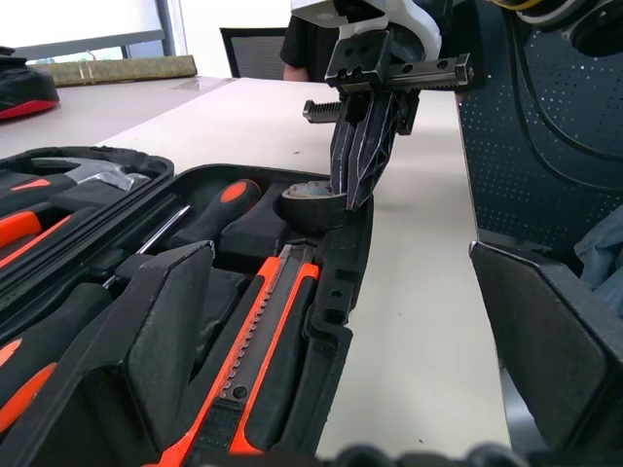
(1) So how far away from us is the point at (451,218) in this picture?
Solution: approx. 0.270 metres
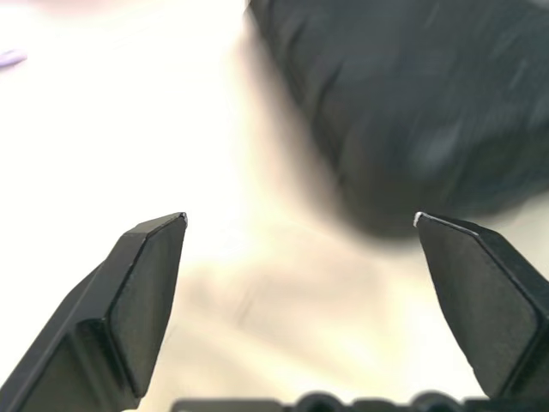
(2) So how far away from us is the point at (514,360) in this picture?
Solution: approx. 0.063 metres
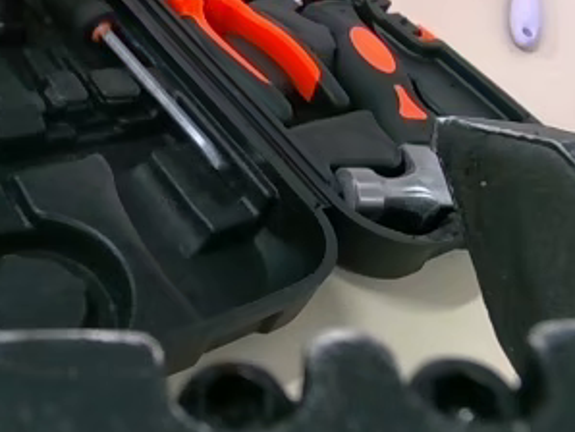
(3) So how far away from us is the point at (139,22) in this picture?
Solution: approx. 0.334 metres
